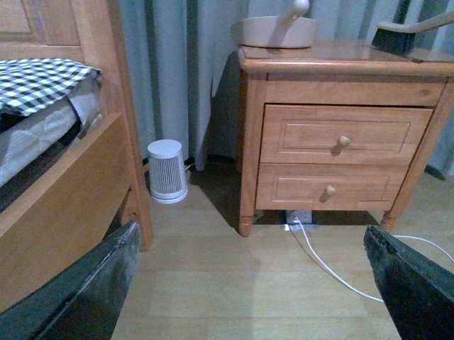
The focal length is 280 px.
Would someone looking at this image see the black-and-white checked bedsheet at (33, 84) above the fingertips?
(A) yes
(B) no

(A) yes

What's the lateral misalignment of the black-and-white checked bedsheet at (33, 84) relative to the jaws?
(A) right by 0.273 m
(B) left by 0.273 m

(B) left by 0.273 m

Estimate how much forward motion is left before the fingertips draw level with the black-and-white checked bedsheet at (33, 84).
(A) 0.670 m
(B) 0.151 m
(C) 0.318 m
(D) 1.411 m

(C) 0.318 m

